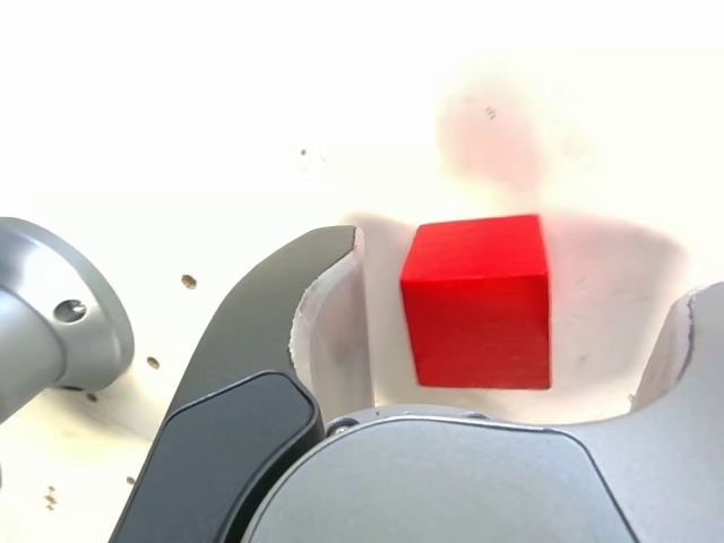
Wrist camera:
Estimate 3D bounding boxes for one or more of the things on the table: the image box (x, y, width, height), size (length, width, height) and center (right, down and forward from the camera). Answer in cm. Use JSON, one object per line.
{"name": "red cube", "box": [400, 215, 151, 174], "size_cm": [4.1, 3.9, 4.2], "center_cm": [3.8, 0.8, 14.4]}

